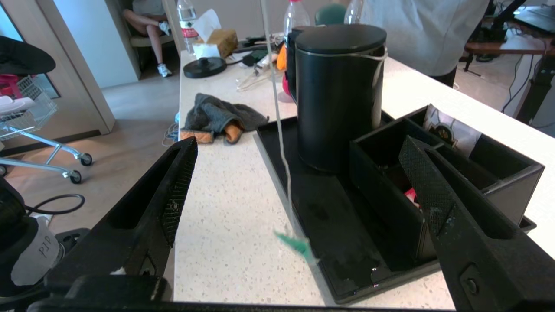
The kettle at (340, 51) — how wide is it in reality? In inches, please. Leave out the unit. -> 4.9
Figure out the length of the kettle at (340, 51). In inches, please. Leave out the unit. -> 8.4
